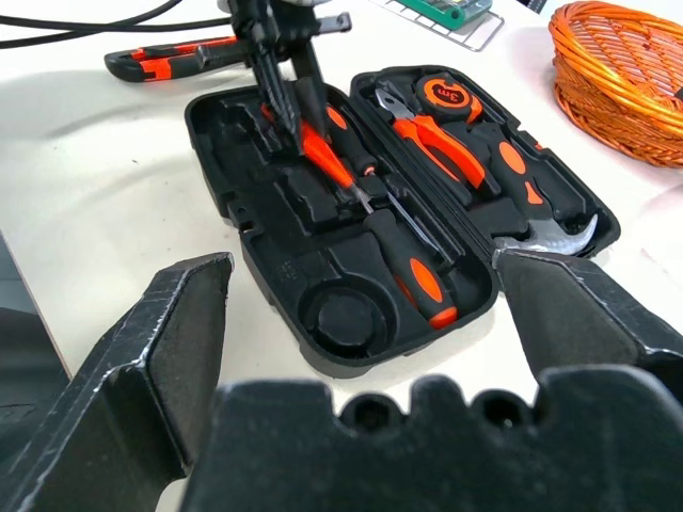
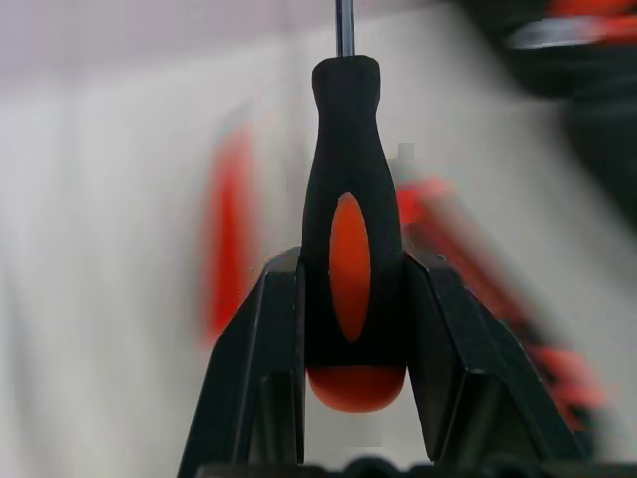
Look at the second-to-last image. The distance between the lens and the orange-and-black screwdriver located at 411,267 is 0.256 m.
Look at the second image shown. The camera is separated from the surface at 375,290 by 0.077 m.
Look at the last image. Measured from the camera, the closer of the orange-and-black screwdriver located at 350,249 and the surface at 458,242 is the orange-and-black screwdriver located at 350,249.
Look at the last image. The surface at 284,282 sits 0.072 m from the camera.
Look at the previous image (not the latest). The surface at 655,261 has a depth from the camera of 0.339 m.
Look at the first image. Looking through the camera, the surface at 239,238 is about 0.271 m away.
